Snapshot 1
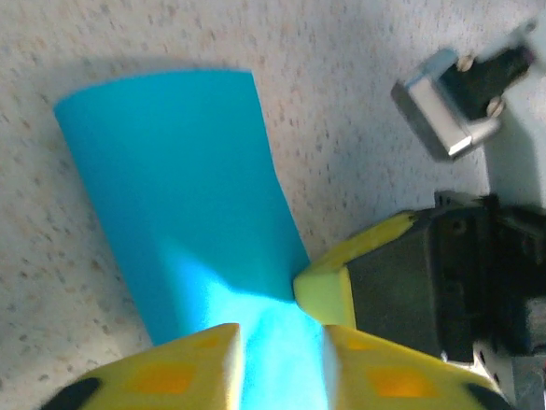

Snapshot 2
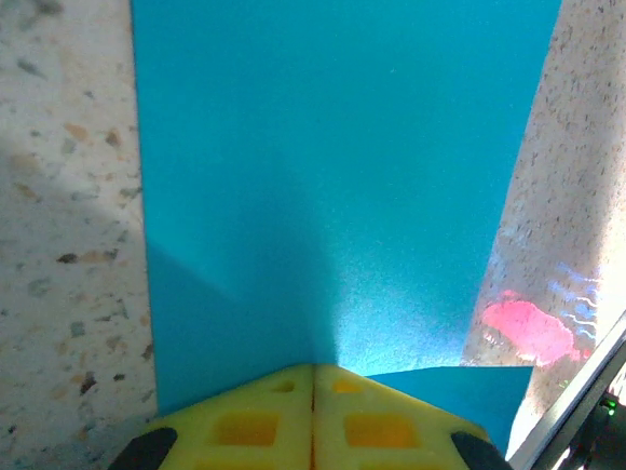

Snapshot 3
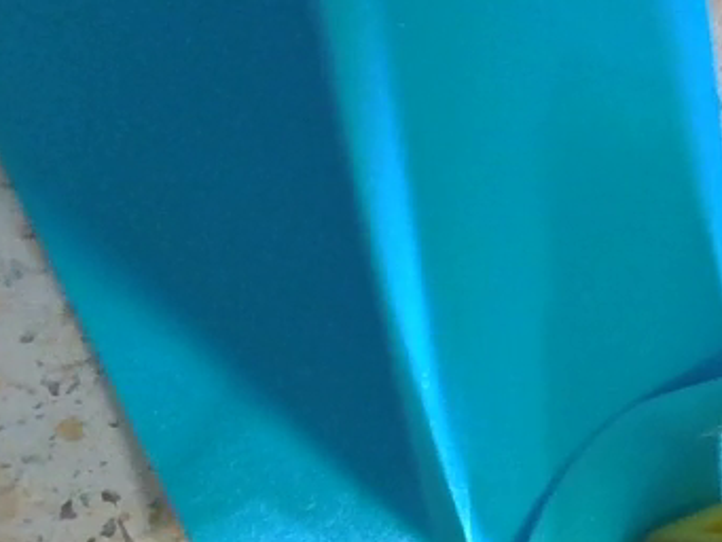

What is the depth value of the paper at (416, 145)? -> about 10.6 cm
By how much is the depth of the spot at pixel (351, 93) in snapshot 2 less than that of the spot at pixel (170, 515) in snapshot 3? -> 2.6 cm
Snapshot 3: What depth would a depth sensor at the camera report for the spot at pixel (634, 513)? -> about 13.1 cm
